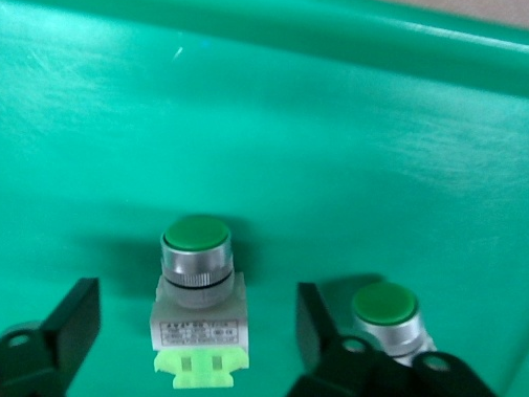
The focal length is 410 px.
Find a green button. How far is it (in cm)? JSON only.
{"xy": [197, 233], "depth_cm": 15.8}
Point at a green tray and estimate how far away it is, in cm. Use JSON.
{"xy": [86, 93], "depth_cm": 15.2}
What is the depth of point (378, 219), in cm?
17.1
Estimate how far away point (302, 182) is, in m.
0.165
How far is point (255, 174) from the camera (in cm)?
16.4
